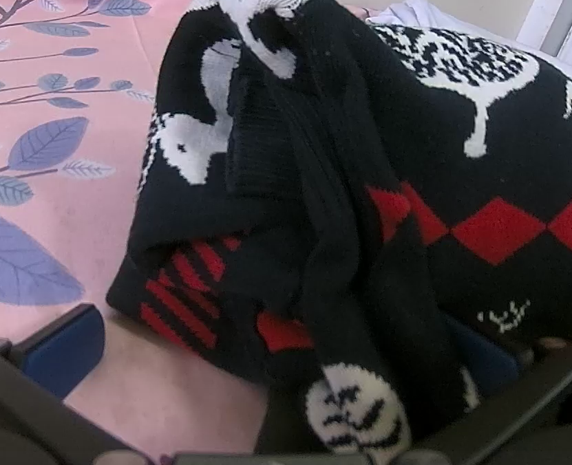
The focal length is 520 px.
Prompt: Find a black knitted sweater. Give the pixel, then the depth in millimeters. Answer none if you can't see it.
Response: (397, 160), 128 mm

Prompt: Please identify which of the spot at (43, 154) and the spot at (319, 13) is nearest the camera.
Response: Going with the spot at (319, 13).

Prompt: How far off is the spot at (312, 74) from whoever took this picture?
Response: The spot at (312, 74) sits about 120 mm away.

